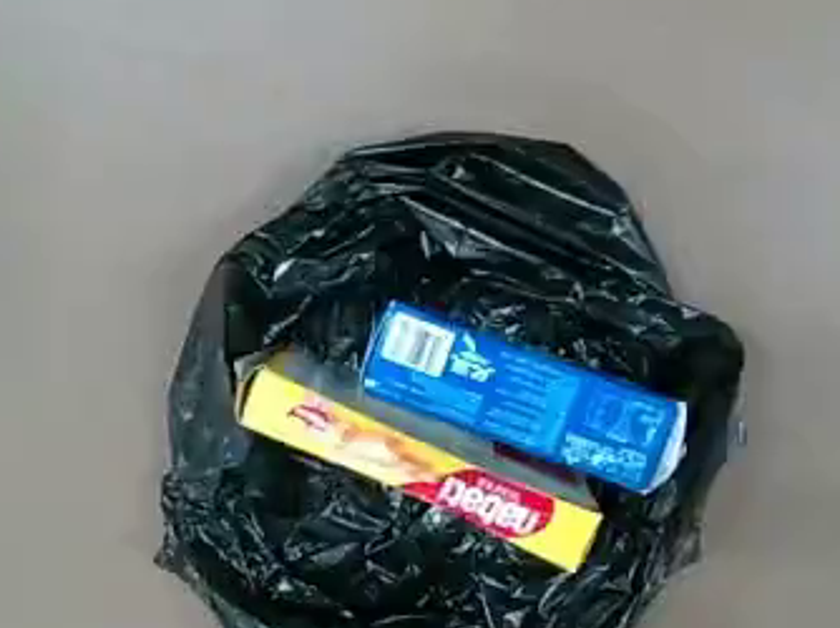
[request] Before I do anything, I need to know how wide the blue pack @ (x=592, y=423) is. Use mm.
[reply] I'd put it at 54 millimeters.
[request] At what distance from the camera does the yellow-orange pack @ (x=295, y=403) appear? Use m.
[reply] Its depth is about 0.508 meters.
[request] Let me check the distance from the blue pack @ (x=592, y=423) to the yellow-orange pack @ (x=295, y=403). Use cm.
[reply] 16.5 centimeters
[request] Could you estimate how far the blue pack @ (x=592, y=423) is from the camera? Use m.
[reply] Around 0.553 meters.
